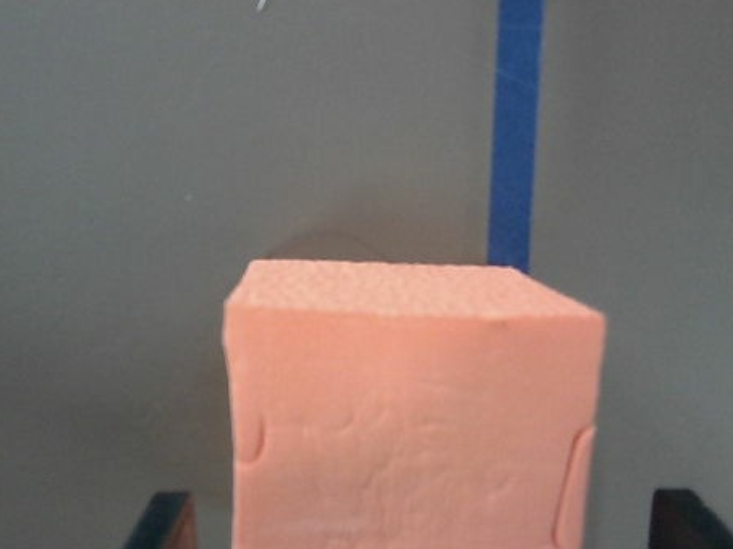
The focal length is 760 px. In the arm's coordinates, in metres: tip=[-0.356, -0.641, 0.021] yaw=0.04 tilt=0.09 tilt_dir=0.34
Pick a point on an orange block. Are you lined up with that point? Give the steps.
Orange block: at (415, 402)
Spot straight below the gripper: (420, 511)
Offset right in the image ≈ -0.007 m
Offset up in the image ≈ 0.035 m
Image right, in the arm's axes = (cos(yaw), sin(yaw)) = (cos(0.04), sin(0.04)) = (0.999, 0.040)
Image up, in the arm's axes = (-sin(yaw), cos(yaw)) = (-0.040, 0.999)
Move = offset right × image right + offset up × image up = -0.007 × (0.999, 0.040) + 0.035 × (-0.040, 0.999) = (-0.008, 0.035) m
Goal = tip + move = (-0.356, -0.641) + (-0.008, 0.035) = (-0.364, -0.606) m
Length of the move = √((-0.008)² + 0.035²) = 0.036 m
Lined up (within 0.02 m)? 0.036 ≥ 0.02, so no
